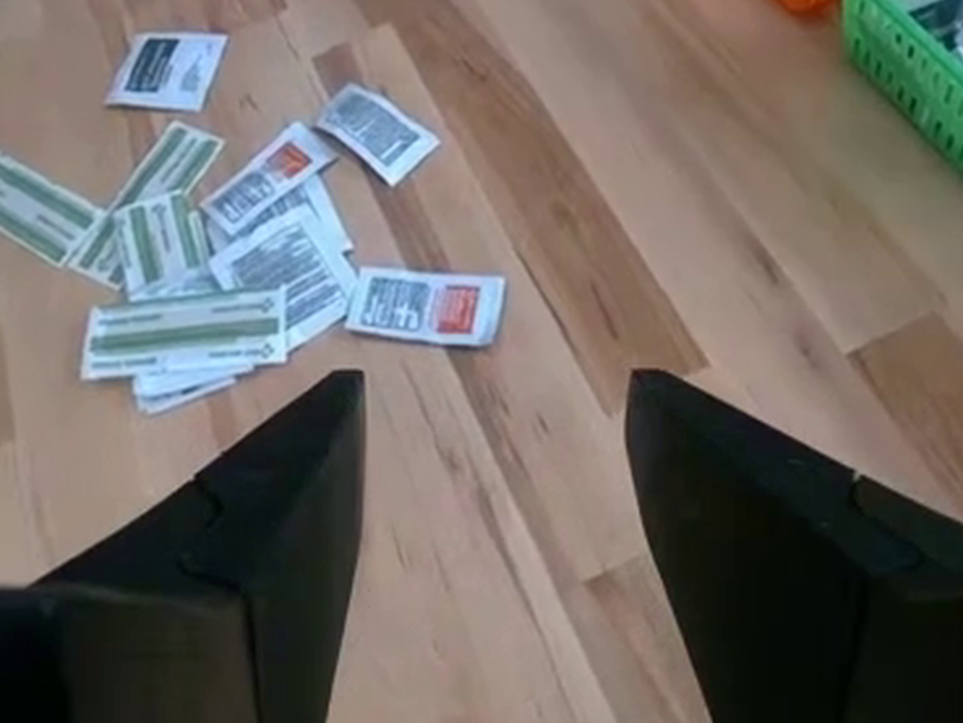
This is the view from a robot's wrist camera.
(1) Moving from the green-and-white strip packet @ <37, 212> to the white packet @ <408, 306>, does the horizontal pixel coordinate increase?
Solution: Yes.
(2) Which of the green-and-white strip packet @ <37, 212> or the white packet @ <408, 306> would a right-to-left scan of the image pass over first?
Solution: The white packet.
